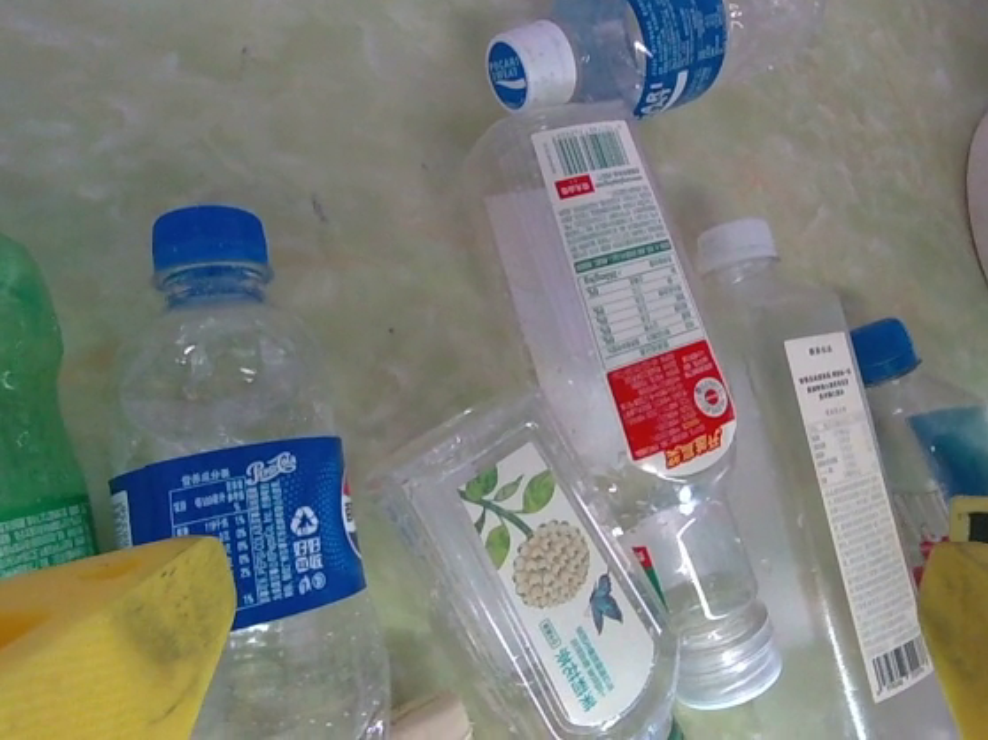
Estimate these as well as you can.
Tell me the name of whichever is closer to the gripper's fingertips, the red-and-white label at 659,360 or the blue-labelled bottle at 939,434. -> The red-and-white label.
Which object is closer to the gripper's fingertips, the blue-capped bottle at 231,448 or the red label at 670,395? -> The blue-capped bottle.
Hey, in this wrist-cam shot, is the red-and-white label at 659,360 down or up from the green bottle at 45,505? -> Up.
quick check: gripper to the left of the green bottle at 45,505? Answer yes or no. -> No.
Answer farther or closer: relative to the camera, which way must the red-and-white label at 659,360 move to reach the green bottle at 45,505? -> Closer.
